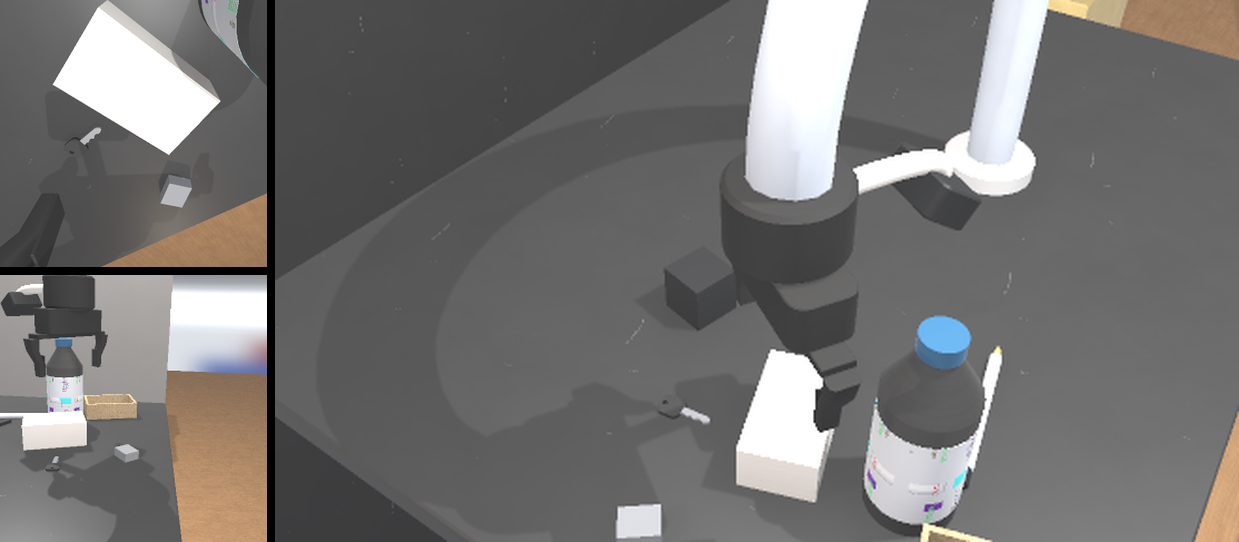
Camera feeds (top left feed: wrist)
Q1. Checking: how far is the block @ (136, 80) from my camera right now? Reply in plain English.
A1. It's 16.7 cm away.

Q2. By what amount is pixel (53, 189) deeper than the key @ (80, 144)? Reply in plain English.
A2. Close to 3.6 cm.

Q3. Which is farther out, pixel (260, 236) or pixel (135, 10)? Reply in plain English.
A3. Pixel (260, 236) is deeper.

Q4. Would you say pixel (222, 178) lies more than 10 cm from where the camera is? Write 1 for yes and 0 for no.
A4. 1

